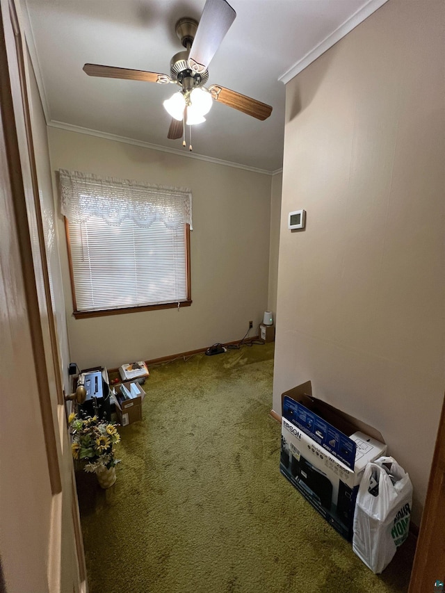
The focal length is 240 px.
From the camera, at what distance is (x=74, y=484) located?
107 centimetres

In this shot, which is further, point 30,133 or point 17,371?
point 30,133

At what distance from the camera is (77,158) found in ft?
7.94

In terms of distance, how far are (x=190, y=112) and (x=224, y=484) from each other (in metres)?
2.34

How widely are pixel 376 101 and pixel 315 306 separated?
3.85 ft

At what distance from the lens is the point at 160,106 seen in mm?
2008

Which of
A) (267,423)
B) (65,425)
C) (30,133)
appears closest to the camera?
(30,133)

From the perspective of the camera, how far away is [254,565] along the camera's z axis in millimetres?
1166

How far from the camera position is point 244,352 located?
11.6 ft

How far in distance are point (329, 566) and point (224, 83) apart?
117 inches

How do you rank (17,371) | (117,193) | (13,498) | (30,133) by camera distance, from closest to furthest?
(13,498) < (17,371) < (30,133) < (117,193)

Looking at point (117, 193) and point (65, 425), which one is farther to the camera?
point (117, 193)

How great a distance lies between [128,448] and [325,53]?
9.67ft

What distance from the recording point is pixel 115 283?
277 cm

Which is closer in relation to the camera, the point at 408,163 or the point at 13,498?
the point at 13,498

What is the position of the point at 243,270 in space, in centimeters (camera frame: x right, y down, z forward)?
(31, -40, 365)

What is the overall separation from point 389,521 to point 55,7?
115 inches

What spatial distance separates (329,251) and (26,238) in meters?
1.55

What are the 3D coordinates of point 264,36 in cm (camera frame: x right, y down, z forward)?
(24, -149, 139)

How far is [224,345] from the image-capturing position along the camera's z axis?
3672mm

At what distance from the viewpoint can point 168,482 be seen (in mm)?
1570

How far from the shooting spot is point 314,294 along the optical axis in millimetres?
1699

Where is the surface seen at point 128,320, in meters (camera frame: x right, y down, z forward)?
(-1.11, 0.29, 2.90)
